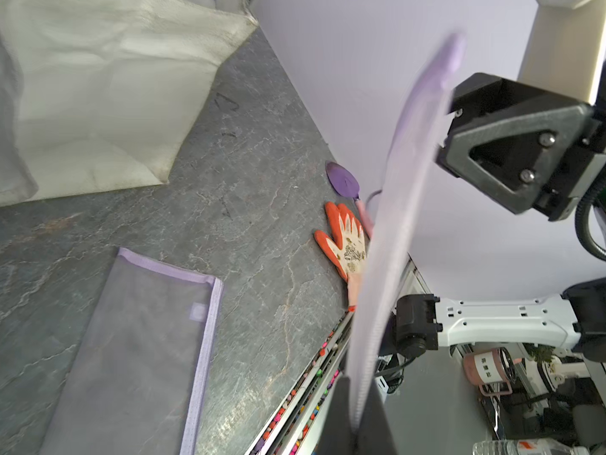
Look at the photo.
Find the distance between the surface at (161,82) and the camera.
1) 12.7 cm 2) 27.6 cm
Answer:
2
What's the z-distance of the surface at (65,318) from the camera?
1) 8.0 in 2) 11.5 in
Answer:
2
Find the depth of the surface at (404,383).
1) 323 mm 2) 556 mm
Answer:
2
